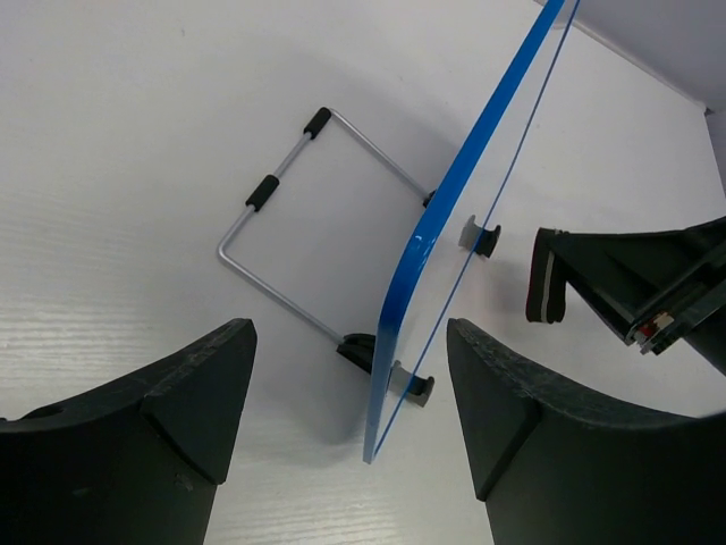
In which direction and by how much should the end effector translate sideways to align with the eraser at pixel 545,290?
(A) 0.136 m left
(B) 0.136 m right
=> (B) 0.136 m right
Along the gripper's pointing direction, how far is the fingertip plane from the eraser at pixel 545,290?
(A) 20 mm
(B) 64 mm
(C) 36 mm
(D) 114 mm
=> (D) 114 mm
